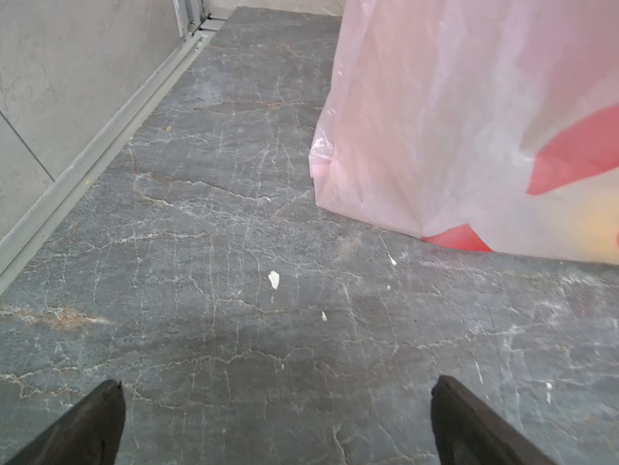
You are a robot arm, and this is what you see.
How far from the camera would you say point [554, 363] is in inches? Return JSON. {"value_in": 6.6}
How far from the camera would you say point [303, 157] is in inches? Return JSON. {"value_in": 9.4}
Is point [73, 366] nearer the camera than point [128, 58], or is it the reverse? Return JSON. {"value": "point [73, 366]"}
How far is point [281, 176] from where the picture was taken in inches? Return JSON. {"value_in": 8.9}
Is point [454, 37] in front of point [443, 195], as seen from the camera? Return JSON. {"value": true}
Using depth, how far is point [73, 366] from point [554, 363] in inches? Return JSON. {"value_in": 9.4}
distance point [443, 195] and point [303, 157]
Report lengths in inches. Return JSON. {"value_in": 4.9}
